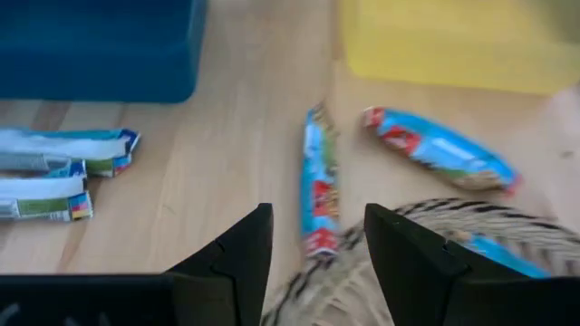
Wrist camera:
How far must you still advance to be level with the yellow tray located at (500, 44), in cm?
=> It's 19.8cm.
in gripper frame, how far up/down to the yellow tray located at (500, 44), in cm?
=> Go 6.5cm up.
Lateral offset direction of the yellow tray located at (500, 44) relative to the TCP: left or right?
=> My answer: right.
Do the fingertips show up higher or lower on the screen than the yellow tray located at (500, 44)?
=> The fingertips are lower in the image.
